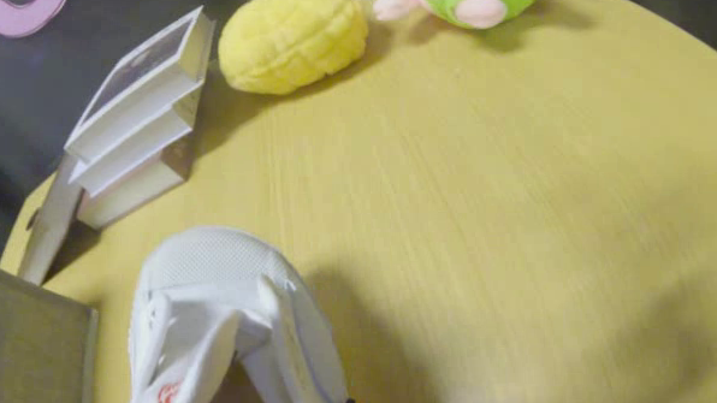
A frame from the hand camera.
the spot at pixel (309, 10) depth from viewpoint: 33.3 centimeters.
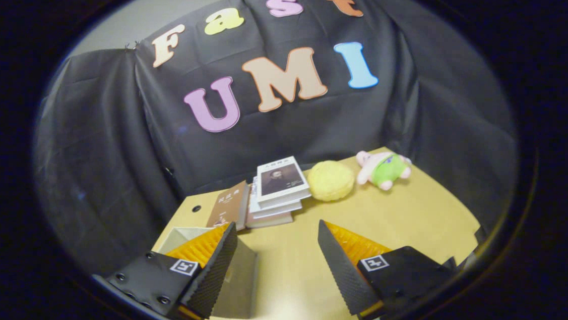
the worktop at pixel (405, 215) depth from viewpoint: 38.3 centimeters.
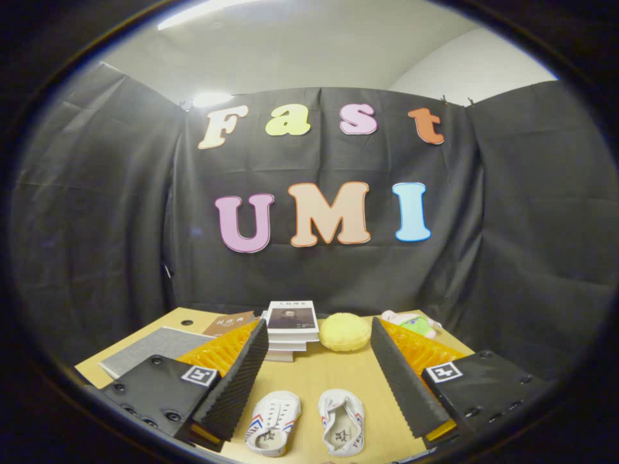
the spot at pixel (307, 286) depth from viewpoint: 100.7 centimeters.
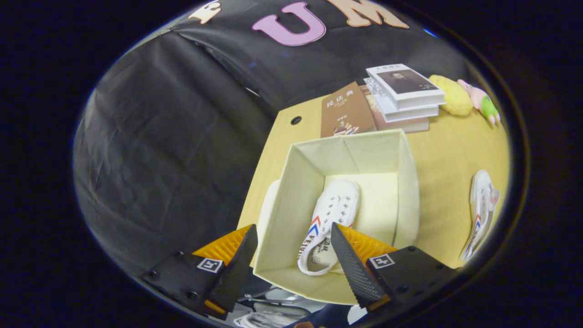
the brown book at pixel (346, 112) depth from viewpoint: 42.0 centimeters.
